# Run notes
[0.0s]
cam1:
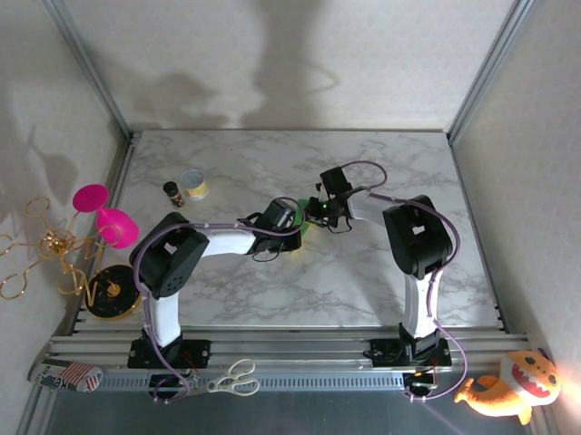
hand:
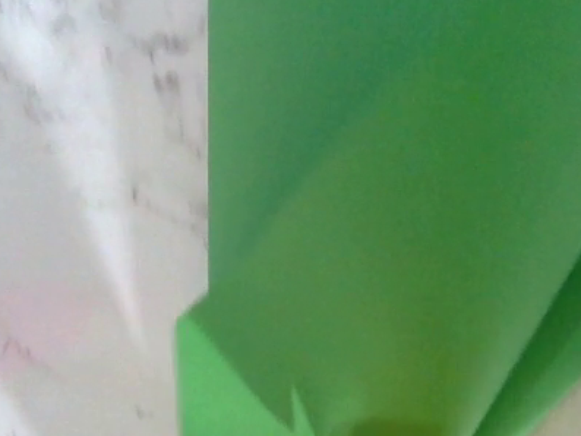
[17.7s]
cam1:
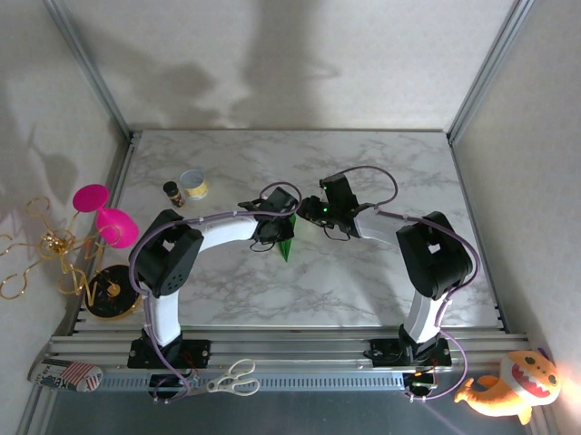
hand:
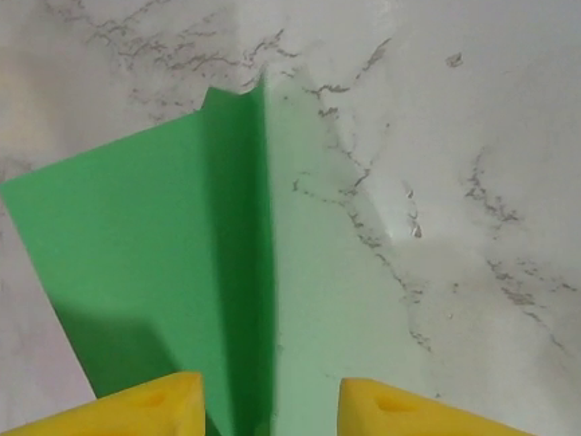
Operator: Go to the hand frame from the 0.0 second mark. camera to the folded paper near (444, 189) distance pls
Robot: Close to 2.7 inches.
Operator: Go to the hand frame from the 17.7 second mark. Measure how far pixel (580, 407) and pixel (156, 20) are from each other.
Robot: Roughly 7.6 inches.
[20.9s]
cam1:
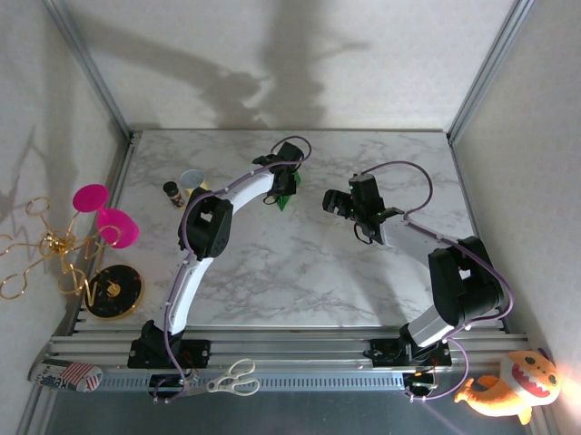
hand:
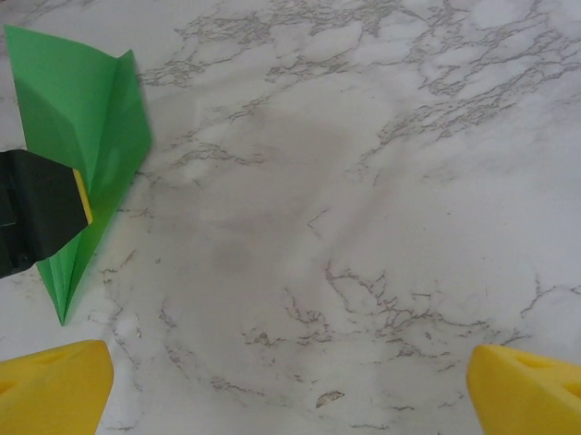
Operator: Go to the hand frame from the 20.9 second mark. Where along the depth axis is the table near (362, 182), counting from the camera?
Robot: It's roughly 7.7 inches from the lens.
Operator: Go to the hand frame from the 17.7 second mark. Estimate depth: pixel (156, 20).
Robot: About 8.3 inches from the camera.
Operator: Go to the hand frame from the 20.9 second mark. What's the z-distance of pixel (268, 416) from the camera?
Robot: Around 6.9 inches.
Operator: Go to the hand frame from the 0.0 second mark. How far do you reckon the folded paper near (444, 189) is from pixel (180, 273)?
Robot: They're about 2.6 inches apart.
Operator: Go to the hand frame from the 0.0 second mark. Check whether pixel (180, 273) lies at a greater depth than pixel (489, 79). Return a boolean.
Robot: True
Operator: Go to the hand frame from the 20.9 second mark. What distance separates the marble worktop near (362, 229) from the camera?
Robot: About 7.4 inches from the camera.
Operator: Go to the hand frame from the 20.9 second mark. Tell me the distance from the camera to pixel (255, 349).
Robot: About 7.4 inches from the camera.
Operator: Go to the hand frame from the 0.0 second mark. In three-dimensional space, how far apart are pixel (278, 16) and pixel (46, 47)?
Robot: Looks like 2.8 inches.
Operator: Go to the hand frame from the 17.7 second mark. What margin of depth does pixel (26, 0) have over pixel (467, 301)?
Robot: It's 6.0 inches farther away.
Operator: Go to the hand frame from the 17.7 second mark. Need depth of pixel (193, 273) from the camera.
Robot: The depth is 4.7 inches.
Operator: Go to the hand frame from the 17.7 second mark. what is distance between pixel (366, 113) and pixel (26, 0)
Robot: 9.3 inches
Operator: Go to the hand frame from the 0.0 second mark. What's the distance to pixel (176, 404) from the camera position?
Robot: Looks like 4.9 inches.
